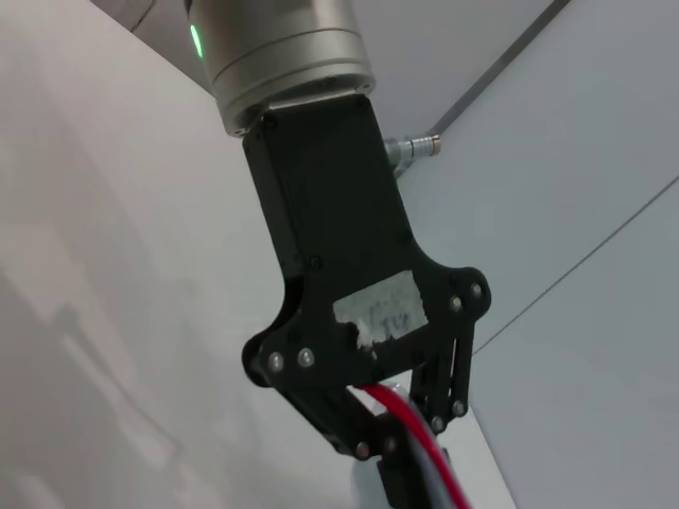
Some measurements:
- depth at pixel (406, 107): 0.852 m
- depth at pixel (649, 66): 0.659 m
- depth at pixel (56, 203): 0.360 m
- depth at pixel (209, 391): 0.349 m
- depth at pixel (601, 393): 0.605 m
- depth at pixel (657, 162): 0.619 m
